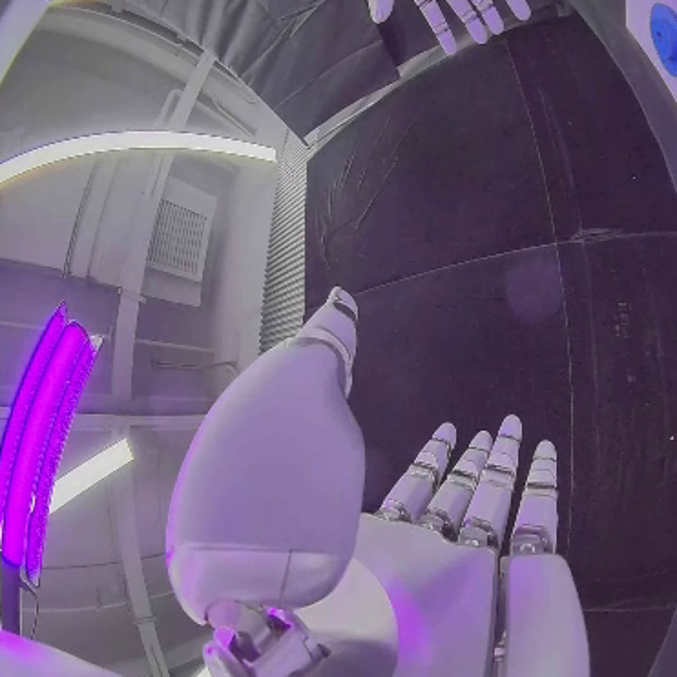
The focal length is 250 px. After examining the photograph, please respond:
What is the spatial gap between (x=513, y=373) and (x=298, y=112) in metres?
1.383

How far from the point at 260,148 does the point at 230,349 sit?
1.265 meters

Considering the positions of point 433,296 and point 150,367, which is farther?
point 150,367

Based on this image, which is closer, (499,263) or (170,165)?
(499,263)

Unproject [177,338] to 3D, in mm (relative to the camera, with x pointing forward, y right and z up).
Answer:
(1876, -1351, 32)

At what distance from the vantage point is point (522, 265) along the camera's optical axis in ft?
1.756

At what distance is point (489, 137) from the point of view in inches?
23.99

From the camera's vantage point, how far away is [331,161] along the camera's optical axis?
1.218m

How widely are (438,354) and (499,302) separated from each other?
0.216m

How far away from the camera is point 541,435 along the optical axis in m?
0.457

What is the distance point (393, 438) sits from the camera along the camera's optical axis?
78.1cm

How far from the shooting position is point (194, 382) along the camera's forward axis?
192.0cm

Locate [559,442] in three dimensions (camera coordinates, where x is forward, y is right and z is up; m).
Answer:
(0.420, 0.527, -0.187)

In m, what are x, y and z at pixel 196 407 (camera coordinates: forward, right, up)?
(1.903, -1.220, -0.437)

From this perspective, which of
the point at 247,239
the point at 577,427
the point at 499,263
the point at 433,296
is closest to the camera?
the point at 577,427

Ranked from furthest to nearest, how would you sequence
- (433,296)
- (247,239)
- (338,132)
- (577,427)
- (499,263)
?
(247,239), (338,132), (433,296), (499,263), (577,427)

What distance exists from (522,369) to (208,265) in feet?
7.711

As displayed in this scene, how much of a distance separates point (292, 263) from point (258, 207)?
2.592ft

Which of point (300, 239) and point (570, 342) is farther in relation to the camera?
point (300, 239)

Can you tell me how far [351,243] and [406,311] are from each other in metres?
0.385

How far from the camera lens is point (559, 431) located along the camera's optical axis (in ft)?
1.393

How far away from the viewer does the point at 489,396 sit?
572mm

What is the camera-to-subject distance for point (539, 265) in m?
0.501
